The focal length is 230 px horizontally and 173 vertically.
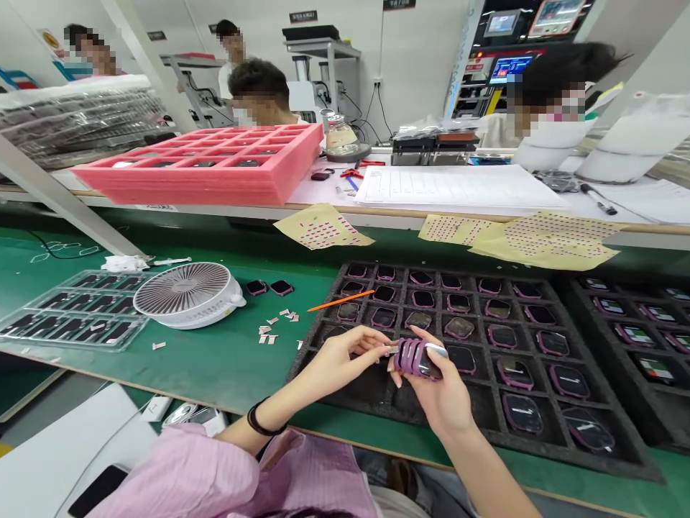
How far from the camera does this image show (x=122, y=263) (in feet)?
1.934

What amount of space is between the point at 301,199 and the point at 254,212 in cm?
9.6

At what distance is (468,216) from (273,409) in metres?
0.400

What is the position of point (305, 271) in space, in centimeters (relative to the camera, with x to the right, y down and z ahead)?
(-9.9, 4.2, 57.8)

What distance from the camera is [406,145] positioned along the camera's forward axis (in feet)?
1.558

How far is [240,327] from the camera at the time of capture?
447 mm

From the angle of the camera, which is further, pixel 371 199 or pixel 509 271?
pixel 509 271

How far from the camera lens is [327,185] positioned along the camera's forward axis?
42.9cm

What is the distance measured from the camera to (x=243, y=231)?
0.847 m

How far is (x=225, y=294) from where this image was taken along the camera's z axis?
43.9cm

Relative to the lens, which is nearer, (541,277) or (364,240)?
(364,240)

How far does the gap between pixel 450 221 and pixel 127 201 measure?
53.3cm

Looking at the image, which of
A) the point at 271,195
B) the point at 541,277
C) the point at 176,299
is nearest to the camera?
the point at 271,195

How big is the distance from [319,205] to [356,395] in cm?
37.4

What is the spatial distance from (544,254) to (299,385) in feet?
1.405

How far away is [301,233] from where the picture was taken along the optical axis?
0.440 metres

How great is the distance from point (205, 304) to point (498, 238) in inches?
20.25

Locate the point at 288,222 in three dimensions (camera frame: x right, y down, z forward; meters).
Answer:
(-0.104, -0.090, 0.423)

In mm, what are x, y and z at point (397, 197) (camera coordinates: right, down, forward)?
(82, -129, 362)

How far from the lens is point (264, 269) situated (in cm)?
58.7

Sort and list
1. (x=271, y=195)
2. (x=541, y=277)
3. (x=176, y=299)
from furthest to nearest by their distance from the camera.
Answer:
(x=541, y=277)
(x=176, y=299)
(x=271, y=195)

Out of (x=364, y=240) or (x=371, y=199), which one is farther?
(x=364, y=240)

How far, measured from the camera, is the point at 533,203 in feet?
1.072
